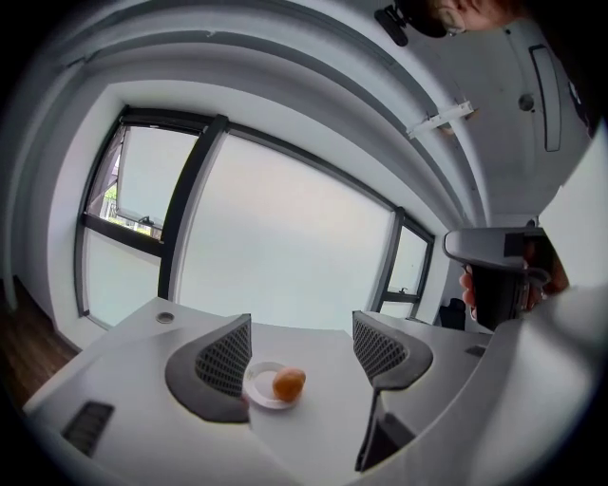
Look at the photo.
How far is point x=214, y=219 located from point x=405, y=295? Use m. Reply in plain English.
Roughly 1.921 metres.

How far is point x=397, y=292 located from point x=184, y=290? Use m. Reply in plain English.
Roughly 1.864 metres.

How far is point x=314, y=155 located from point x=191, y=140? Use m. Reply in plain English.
Roughly 0.815 metres.

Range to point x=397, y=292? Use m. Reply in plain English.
1.339 metres, roughly.

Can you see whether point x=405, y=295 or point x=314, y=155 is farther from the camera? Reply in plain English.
The farther one is point x=405, y=295.

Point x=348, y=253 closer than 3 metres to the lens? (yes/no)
yes

